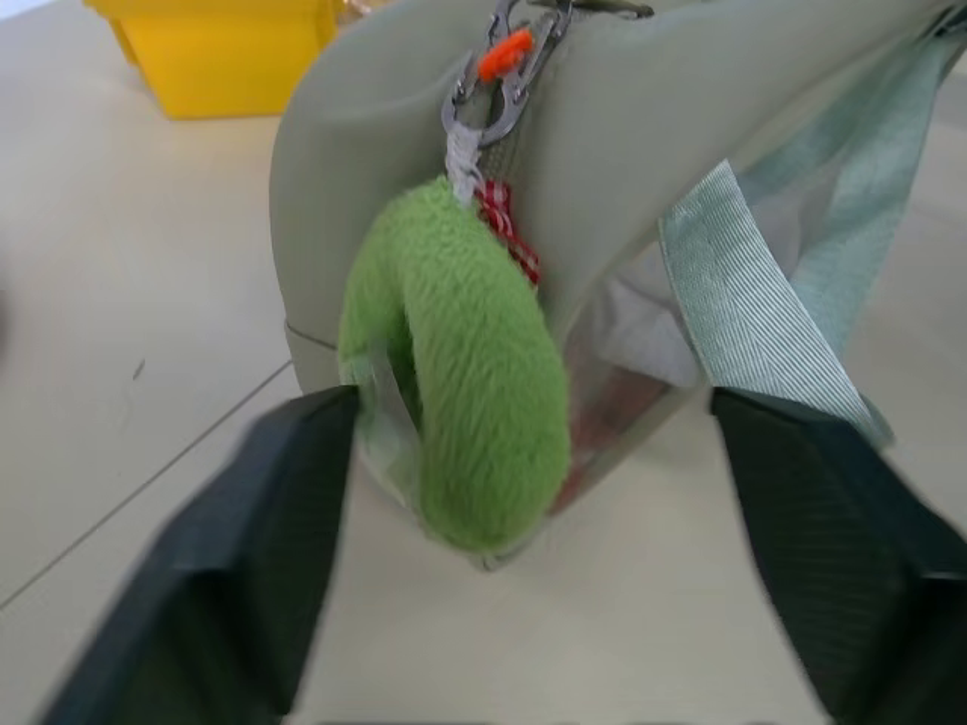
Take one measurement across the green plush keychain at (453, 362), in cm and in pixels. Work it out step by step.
Real size ≈ 5.6 cm
Edges: (376, 219), (539, 520)
Apparent size = √((539 − 376)² + (520 − 219)²) = 342 px
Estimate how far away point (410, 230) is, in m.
0.094
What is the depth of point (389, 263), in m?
0.098
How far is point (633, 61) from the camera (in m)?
0.098
